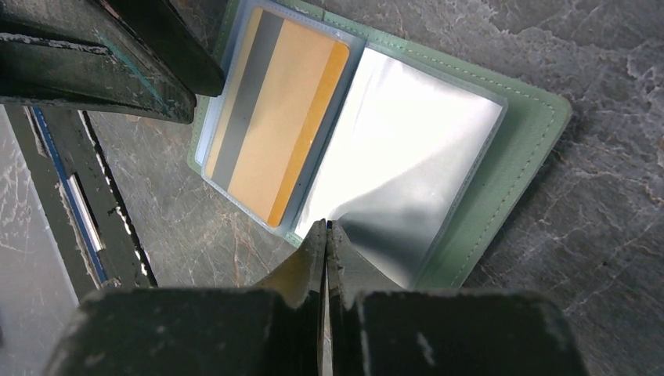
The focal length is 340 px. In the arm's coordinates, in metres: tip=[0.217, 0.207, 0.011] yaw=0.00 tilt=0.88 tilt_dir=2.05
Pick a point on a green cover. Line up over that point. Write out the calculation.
Green cover: at (538, 113)
Spot straight below the gripper: (335, 223)
Error right in the picture ≈ 0.077 m
Error up in the picture ≈ 0.046 m
Picture right, in the arm's axes = (cos(yaw), sin(yaw)) = (cos(0.00), sin(0.00)) = (1.000, 0.000)
Picture up, in the arm's axes = (-sin(yaw), cos(yaw)) = (0.000, 1.000)
Move = error right × picture right + error up × picture up = 0.077 × (1.000, 0.000) + 0.046 × (0.000, 1.000) = (0.077, 0.046) m
New position = tip + move = (0.217, 0.207) + (0.077, 0.046) = (0.294, 0.253) m
Length of the move = √(0.077² + 0.046²) = 0.090 m
Lined up before the move (within 0.02 m)? 0.090 ≥ 0.02, so no
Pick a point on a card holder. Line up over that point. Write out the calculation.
Card holder: at (441, 264)
Spot straight below the gripper: (335, 223)
Error right in the picture ≈ 0.049 m
Error up in the picture ≈ -0.009 m
Picture right, in the arm's axes = (cos(yaw), sin(yaw)) = (cos(0.00), sin(0.00)) = (1.000, 0.000)
Picture up, in the arm's axes = (-sin(yaw), cos(yaw)) = (0.000, 1.000)
Move = error right × picture right + error up × picture up = 0.049 × (1.000, 0.000) + (-0.009) × (0.000, 1.000) = (0.049, -0.009) m
New position = tip + move = (0.217, 0.207) + (0.049, -0.009) = (0.266, 0.198) m
Length of the move = √(0.049² + (-0.009)²) = 0.050 m
Lined up before the move (within 0.02 m)? 0.050 ≥ 0.02, so no
